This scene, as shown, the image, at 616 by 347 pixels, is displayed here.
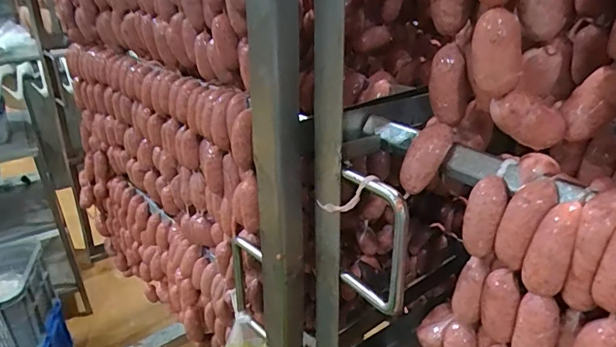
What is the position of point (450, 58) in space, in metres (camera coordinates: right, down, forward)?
(0.117, -0.094, 0.376)

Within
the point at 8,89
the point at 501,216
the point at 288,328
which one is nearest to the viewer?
the point at 501,216

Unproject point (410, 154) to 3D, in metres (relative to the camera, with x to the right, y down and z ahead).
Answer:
(0.091, -0.016, 0.405)

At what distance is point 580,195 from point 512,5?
142 mm

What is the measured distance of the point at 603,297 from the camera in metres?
0.29

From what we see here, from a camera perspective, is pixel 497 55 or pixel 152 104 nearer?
pixel 497 55

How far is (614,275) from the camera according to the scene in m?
0.29

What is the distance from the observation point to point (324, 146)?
0.44 metres

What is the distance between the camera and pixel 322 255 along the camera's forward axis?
488 mm

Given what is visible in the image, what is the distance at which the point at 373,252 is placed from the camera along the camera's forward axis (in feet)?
2.52

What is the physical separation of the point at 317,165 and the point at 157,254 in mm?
639

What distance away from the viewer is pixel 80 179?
1.19 m

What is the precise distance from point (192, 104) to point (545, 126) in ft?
1.57

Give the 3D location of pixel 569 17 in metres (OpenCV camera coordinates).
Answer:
(0.263, -0.156, 0.460)

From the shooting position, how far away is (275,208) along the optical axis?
1.608 ft

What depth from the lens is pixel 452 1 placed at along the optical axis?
35.0 cm

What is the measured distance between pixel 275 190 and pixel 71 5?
723 mm

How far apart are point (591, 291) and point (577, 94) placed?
0.14 metres

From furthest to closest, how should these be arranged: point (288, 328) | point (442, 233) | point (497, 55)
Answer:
1. point (442, 233)
2. point (288, 328)
3. point (497, 55)

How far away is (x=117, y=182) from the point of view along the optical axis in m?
1.09

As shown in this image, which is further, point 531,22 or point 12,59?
point 12,59

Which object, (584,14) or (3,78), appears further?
(3,78)
